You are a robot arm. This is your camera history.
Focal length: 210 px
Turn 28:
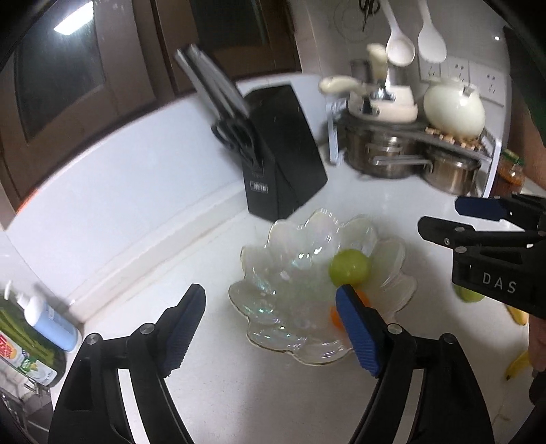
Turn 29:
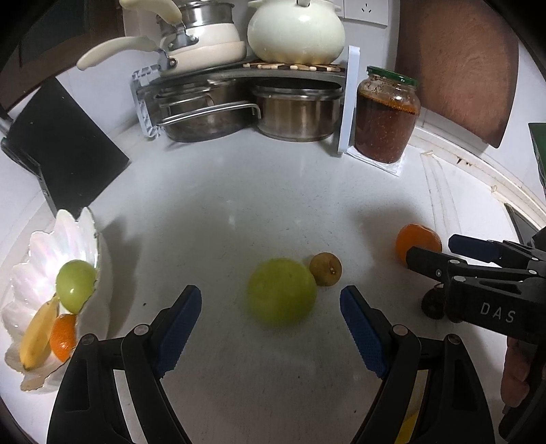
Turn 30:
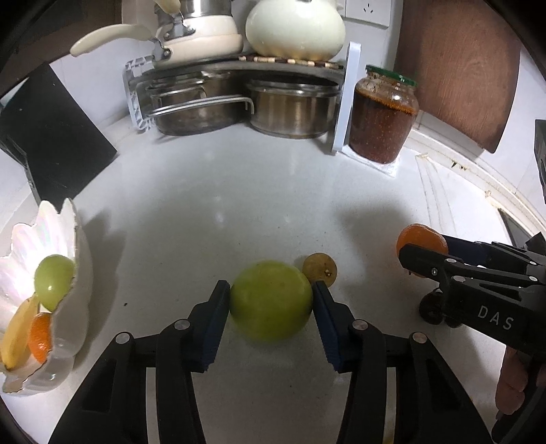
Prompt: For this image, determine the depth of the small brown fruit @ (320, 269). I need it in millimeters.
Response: 141

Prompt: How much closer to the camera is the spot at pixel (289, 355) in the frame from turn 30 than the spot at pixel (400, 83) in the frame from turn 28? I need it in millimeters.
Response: 176

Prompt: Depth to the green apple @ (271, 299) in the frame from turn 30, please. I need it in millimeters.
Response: 95

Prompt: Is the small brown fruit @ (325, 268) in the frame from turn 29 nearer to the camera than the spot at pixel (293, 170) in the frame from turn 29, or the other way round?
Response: small brown fruit @ (325, 268) in the frame from turn 29

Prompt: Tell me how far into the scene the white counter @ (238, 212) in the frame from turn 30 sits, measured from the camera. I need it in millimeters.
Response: 204

